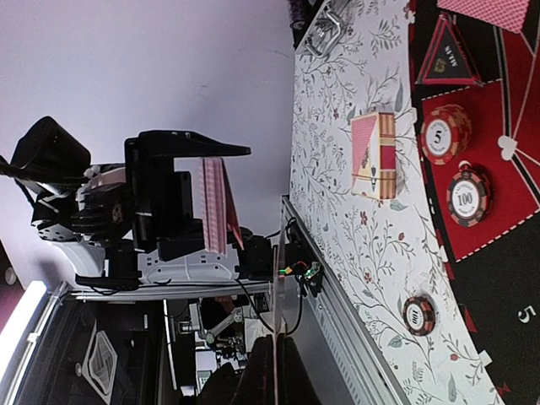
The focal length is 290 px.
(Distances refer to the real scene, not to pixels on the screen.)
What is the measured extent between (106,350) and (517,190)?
15.479ft

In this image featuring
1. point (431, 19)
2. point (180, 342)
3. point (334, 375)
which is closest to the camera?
point (431, 19)

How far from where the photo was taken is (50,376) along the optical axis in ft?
6.448

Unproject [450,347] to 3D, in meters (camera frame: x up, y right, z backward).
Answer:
(-0.127, 0.156, -0.194)

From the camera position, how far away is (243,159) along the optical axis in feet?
2.391

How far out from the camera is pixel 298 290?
0.660 m

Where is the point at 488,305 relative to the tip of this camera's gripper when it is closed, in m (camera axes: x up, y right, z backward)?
(-0.023, 0.155, -0.064)

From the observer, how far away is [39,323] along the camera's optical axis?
57.6cm

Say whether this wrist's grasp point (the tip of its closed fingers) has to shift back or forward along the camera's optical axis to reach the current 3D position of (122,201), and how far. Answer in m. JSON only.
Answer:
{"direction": "forward", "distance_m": 0.084}

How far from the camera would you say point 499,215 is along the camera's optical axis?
0.151 meters

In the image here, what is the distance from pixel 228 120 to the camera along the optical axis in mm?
676

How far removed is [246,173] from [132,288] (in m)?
0.403

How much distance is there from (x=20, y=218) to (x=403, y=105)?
0.949m

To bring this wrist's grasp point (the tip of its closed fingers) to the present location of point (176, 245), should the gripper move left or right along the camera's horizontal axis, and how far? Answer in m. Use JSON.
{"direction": "left", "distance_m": 0.079}

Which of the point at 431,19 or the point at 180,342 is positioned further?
the point at 180,342

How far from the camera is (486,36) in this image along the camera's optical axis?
0.449 ft

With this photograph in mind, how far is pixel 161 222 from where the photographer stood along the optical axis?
0.236 meters

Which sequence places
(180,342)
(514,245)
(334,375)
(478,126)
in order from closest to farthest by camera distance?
(514,245), (478,126), (334,375), (180,342)

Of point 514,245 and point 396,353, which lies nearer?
point 514,245

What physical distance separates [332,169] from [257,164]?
32.8 centimetres

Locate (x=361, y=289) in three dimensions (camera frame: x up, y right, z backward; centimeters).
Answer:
(-12.0, 12.2, -36.5)

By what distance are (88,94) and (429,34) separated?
698 millimetres

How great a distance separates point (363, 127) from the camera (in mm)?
299

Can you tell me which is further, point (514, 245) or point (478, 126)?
point (478, 126)

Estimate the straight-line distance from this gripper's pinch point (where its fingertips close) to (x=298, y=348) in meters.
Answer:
0.695

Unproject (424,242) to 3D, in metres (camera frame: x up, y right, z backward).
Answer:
(-0.038, 0.141, -0.238)

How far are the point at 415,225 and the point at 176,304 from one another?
892 millimetres
